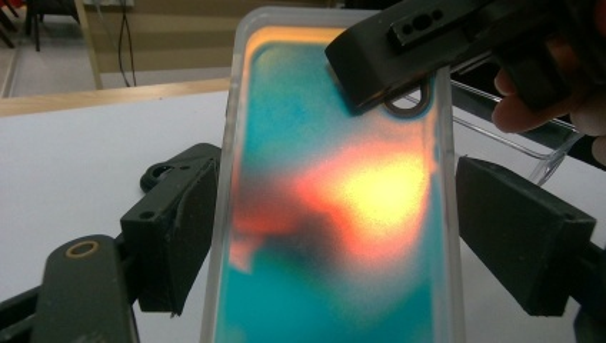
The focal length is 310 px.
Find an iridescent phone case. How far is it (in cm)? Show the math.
Location: (335, 252)
Opposite edges: (220, 175), (452, 175)
Size in pixels = 452 − 220 = 232 px
Real size ≈ 6.5 cm
Depth = focal length × real size ÷ size in pixels = 310 × 6.5 ÷ 232 = 8.7 cm
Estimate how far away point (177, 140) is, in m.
0.305
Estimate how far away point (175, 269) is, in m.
0.070
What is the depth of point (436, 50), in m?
0.097
